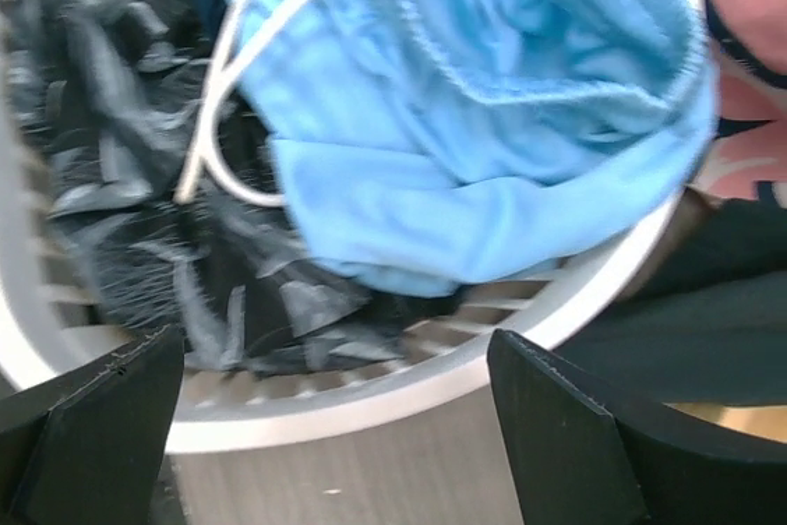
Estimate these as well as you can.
If the robot grabbed at the view's centre and missed the pink patterned garment at x=745, y=165, which way should the next attempt move, right or left?
right
From the camera's own point of view, is the white drawstring at x=215, y=95 toward its right or left?
left
